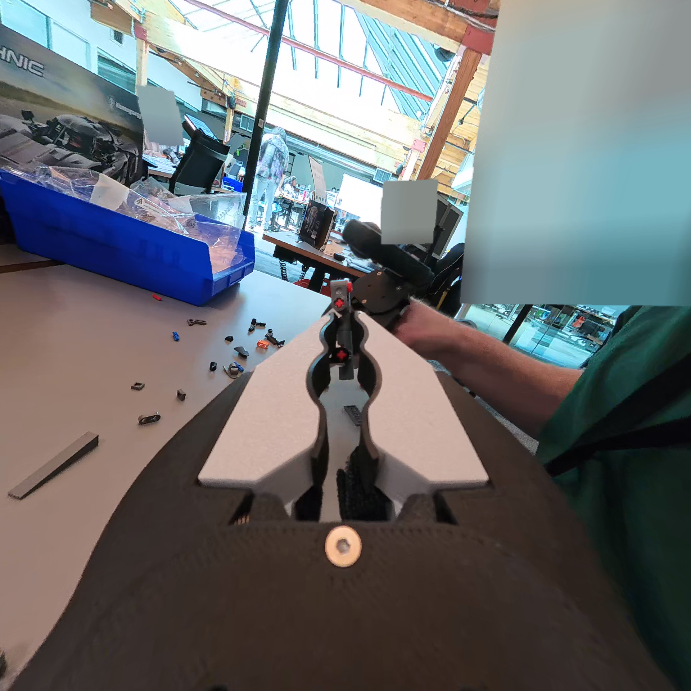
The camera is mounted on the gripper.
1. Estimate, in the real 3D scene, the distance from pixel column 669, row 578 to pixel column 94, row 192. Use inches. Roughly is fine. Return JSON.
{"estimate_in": 26}
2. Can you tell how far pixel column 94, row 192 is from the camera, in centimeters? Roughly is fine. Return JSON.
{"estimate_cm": 40}
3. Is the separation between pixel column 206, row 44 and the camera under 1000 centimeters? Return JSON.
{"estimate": true}
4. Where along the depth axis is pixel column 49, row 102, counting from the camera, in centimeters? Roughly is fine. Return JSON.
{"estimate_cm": 42}
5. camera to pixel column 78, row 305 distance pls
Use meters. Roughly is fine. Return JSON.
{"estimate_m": 0.35}
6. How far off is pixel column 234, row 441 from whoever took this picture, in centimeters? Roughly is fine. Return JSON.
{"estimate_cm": 7}
